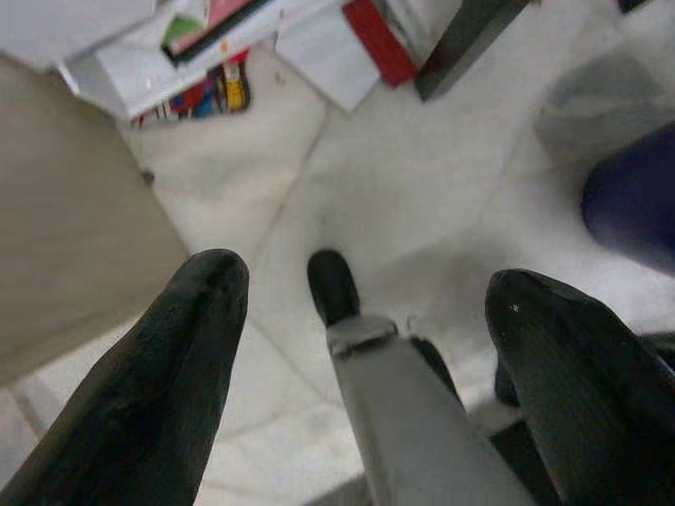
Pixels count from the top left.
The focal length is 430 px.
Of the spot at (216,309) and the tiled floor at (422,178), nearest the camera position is the spot at (216,309).
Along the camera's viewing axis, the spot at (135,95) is five hundred ninety-two millimetres out.
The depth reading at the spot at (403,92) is six hundred fifty-six millimetres.
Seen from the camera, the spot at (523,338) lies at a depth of eighty-six millimetres.
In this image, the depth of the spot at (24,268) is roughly three hundred twenty millimetres.
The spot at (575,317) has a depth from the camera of seventy-three millimetres.
